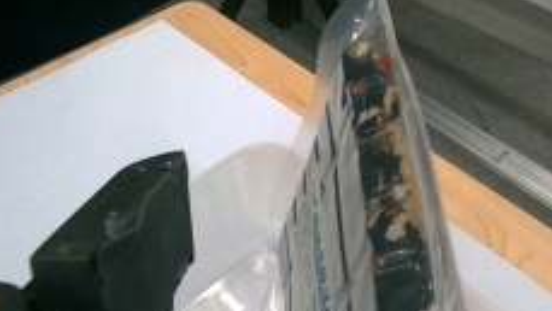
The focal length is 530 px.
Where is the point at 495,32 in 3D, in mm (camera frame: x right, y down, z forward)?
(705, -395, 1613)

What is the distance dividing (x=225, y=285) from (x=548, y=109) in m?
1.31

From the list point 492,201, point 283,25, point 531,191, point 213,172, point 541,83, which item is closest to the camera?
point 213,172

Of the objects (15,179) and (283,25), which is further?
(283,25)

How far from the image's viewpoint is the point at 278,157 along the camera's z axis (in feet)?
1.06

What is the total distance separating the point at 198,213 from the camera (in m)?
0.32

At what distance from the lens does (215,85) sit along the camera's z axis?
49.9cm

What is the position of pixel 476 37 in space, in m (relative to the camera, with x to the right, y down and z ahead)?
(0.635, -0.375, 1.600)

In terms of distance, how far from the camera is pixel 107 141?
45.7cm

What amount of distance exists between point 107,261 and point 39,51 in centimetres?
143.5

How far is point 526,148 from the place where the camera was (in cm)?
129.0

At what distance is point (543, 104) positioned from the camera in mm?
1388

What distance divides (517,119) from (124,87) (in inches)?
45.99

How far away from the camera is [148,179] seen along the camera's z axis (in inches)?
3.35

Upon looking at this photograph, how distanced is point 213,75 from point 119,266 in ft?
1.47

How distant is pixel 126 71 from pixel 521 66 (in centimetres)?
132.7

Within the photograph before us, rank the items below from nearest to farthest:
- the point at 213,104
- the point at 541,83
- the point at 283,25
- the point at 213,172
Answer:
the point at 213,172, the point at 213,104, the point at 541,83, the point at 283,25

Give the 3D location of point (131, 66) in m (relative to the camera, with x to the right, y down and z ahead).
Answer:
(-0.138, -0.086, 0.523)

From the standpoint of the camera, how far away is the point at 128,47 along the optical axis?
54.5 cm

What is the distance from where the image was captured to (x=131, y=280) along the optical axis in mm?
75

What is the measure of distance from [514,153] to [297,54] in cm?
69.1

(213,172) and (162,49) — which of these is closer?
(213,172)

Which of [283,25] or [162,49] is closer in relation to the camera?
[162,49]
